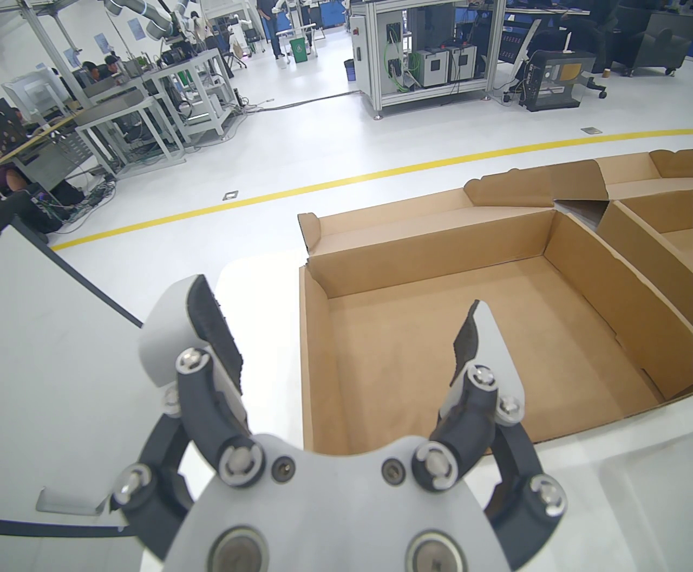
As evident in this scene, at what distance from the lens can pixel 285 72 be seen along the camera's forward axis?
15.836ft

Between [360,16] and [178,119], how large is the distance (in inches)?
91.25

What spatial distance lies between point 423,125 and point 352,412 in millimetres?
2860

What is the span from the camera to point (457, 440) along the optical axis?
6.4 centimetres

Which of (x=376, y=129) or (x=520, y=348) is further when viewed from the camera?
(x=376, y=129)

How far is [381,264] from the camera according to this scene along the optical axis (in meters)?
0.325

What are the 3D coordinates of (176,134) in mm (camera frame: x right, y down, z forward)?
(-1965, -1878, 3025)

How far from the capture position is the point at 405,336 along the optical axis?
0.293 m

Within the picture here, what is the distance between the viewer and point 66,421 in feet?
1.212

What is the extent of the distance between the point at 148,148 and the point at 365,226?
4.110m

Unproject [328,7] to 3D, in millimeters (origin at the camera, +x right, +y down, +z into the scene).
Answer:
(-205, -5952, 5058)

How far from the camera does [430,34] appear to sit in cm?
256.0

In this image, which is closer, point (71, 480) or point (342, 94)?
point (71, 480)

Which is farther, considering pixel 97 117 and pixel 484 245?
pixel 97 117

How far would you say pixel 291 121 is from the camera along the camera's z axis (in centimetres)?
316.5

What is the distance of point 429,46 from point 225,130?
2.666m

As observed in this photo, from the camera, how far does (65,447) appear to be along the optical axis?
1.183ft

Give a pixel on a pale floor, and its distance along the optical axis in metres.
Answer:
(302, 141), 2.663 metres
